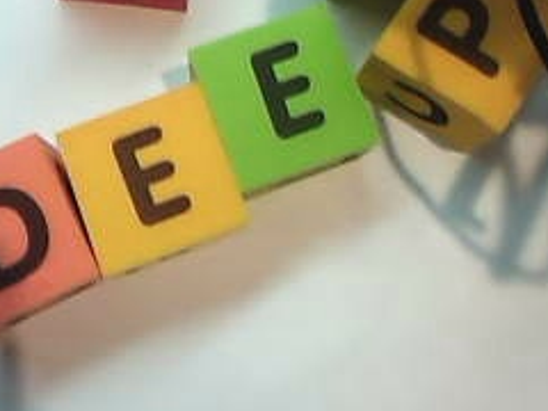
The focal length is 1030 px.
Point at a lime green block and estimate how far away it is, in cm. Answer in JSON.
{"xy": [291, 110], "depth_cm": 33.8}
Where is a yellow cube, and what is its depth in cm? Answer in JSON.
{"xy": [154, 176], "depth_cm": 33.3}
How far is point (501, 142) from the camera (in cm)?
38.9
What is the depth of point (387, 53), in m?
0.341
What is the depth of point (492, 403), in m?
0.369
